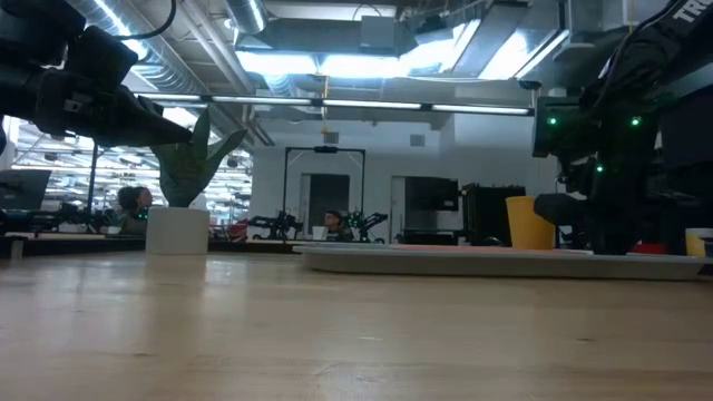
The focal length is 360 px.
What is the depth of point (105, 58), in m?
0.38
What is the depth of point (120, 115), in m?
0.38
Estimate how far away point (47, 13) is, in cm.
37.9
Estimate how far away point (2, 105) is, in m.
0.37
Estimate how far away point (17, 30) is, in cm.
36.6
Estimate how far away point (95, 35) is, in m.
0.37
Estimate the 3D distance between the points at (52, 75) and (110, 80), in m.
0.11
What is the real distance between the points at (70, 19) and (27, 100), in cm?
10.6
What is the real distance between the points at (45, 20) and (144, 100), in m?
0.12
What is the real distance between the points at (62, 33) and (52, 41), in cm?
1.5
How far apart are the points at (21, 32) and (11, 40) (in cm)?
1.4
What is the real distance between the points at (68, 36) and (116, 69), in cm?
6.6
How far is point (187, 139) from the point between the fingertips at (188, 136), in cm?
0.5
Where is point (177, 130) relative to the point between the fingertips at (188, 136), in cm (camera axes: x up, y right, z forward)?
0.5, -0.8, -0.8
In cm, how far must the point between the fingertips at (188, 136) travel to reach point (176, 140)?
1.4
